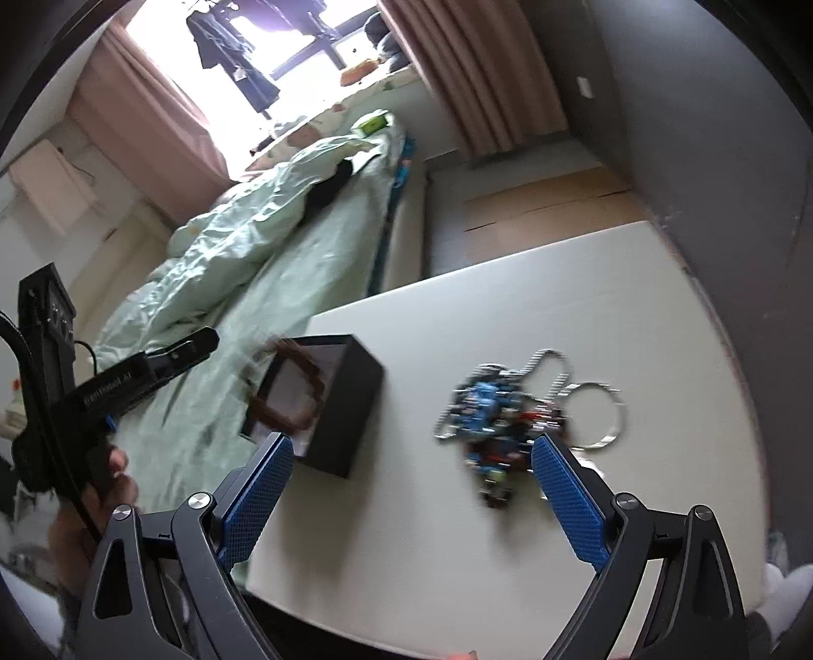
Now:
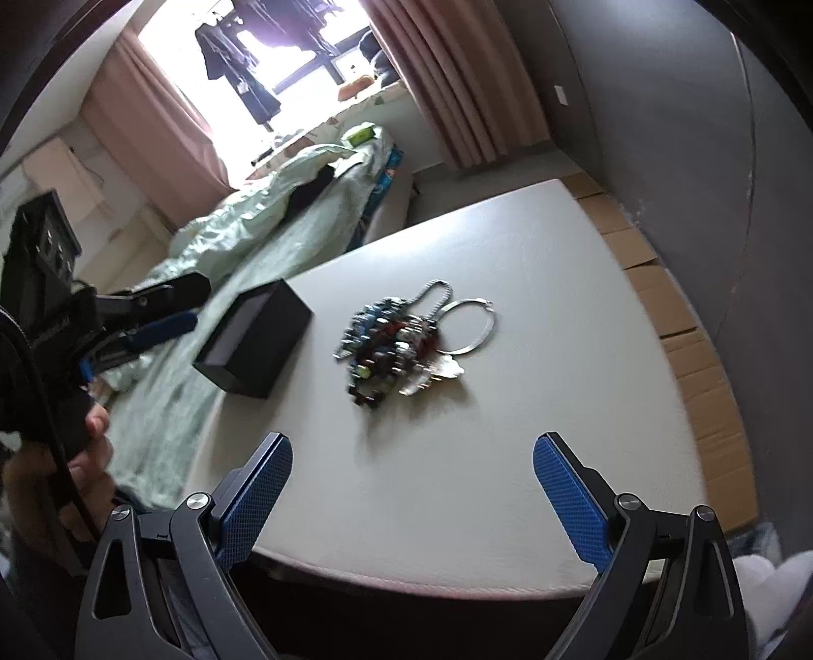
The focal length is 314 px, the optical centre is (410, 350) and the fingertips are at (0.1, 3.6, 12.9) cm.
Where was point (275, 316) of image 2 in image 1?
[347, 379]
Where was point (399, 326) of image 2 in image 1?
[529, 418]
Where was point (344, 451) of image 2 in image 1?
[475, 552]
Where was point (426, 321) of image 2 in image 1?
[556, 412]
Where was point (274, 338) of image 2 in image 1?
[347, 404]
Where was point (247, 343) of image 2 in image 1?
[326, 417]
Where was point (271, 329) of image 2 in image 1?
[343, 395]
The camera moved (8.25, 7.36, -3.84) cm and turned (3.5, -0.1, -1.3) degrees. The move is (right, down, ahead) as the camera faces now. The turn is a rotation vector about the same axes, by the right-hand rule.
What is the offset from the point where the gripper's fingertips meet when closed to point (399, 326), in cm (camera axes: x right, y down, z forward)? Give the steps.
Match in image 1: (529, 418)
Lens distortion: small
Corrected for the turn = (529, 418) rotated by (-3.5, 0.1, 1.3) degrees = (530, 441)
Parallax in x = 530 − 399 = 131 px
Pixels from centre = 530 − 410 = 120 px
Depth = (focal length × move right − pixels from centre × move ahead) / parallax = (314 × 8.25 − 120 × (-3.84)) / 131 = (2590.5 − (-460.8)) / 131 = 3051.3 / 131 = 23.3 cm
Right of the camera = (x − centre x) × depth / focal length = (399 − 410) × 23.3 / 314 = -0.8 cm
Down from the camera = (y − centre y) × depth / focal length = (326 − 350) × 23.3 / 314 = -1.8 cm
From the fingertips = (right, down, depth) − fingertips = (-0.8, -1.8, 23.3) − (0.1, 3.6, 12.9) = (-0.9, -5.4, 10.4) cm
Is that point where the fingertips would close? no
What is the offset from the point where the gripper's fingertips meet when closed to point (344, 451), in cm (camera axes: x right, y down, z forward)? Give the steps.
Match in image 1: (475, 552)
Lens distortion: too large to triangulate
Depth by eye ≈ 19.6 cm
Right of the camera ≈ -4.3 cm
Down from the camera ≈ 6.7 cm
From the fingertips = (right, down, depth) − fingertips = (-4.3, 6.7, 19.6) − (0.1, 3.6, 12.9) = (-4.4, 3.1, 6.7) cm
Is that point where the fingertips would close? no
